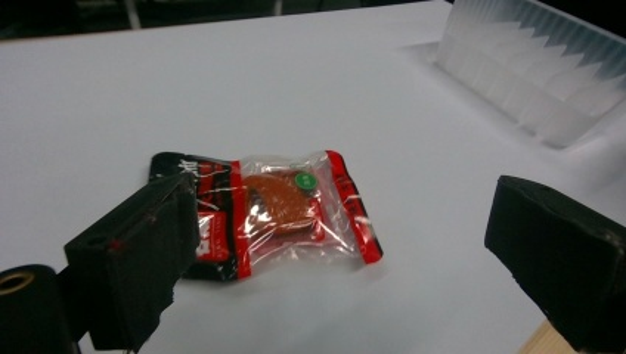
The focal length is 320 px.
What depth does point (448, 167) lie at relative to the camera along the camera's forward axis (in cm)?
31.8

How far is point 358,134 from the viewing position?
331 mm

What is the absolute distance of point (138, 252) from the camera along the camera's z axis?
63 millimetres

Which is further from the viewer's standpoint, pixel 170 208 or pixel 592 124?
pixel 592 124

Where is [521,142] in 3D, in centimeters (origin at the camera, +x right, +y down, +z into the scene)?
(24.2, -4.1, 37.0)

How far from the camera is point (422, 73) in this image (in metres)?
0.448

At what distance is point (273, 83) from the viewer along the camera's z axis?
37.1 centimetres

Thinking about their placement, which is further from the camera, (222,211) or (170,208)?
(222,211)

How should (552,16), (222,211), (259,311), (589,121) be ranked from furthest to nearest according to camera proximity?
(552,16) > (589,121) > (222,211) > (259,311)

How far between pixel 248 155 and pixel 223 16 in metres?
1.961

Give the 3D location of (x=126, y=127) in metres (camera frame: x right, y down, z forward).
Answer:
(-0.168, -0.045, 0.287)

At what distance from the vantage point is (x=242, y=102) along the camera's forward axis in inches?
13.30

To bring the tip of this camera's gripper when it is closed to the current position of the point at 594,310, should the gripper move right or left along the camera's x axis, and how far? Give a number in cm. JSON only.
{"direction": "right", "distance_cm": 4.5}

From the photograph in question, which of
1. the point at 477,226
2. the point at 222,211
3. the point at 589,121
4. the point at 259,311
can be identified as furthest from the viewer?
the point at 589,121

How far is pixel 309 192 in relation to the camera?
237 millimetres

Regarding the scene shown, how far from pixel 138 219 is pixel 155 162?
0.196m

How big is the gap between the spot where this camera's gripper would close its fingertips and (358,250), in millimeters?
128

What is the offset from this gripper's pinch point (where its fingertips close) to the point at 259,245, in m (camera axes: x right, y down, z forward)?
(-0.045, 0.038, 0.099)

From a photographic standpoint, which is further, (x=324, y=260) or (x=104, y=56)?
(x=104, y=56)

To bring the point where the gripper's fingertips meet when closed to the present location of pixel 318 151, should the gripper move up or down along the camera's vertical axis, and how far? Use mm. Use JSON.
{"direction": "up", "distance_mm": 32}

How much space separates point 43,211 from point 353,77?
34.1 cm

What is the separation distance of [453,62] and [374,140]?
21.1 centimetres

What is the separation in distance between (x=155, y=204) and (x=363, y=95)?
345 mm

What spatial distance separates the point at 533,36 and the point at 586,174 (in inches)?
9.10

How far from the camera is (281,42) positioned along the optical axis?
1.455 feet

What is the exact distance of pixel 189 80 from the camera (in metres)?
0.350

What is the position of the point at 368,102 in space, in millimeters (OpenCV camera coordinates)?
(65, -88, 375)
